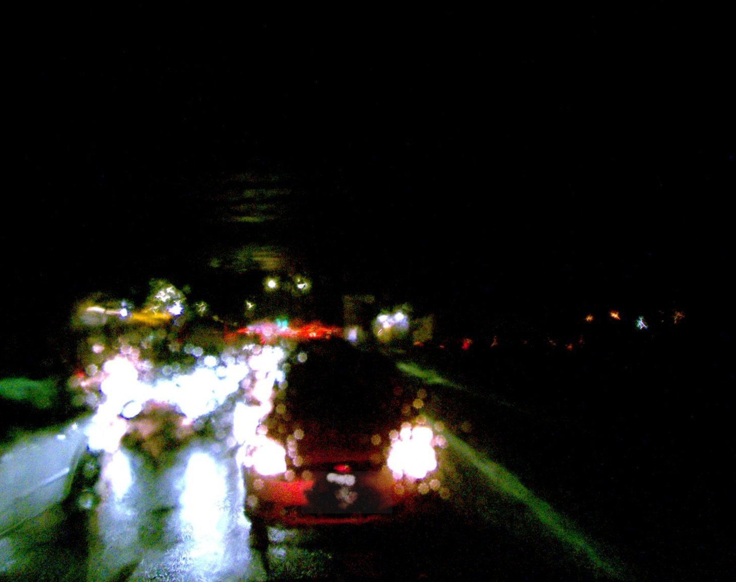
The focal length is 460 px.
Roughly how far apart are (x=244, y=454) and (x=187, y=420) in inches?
186

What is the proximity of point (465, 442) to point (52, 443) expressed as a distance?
5.14 meters

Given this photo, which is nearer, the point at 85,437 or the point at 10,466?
the point at 10,466

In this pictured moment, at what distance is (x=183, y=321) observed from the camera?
16.8 m

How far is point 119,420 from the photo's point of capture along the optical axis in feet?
24.5

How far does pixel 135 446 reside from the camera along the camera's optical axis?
24.3 ft

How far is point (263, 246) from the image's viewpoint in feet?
55.0

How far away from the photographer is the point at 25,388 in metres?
3.79

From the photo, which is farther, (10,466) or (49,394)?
(49,394)

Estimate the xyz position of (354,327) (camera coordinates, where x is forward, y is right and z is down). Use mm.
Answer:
(49683, -1549, 3873)

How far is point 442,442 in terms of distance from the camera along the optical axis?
6902mm

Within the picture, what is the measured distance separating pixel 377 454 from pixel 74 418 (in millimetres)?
2910

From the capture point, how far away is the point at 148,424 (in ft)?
25.1

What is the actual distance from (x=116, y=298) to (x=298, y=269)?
10785 millimetres

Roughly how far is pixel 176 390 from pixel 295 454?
17.3 ft

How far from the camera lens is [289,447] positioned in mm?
3630

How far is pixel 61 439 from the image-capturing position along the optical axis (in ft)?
12.3

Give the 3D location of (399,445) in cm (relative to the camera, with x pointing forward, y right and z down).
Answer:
(365, 25, 124)

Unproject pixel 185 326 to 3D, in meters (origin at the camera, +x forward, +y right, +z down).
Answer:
(16.90, -6.87, 1.27)

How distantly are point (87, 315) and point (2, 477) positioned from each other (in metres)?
21.5
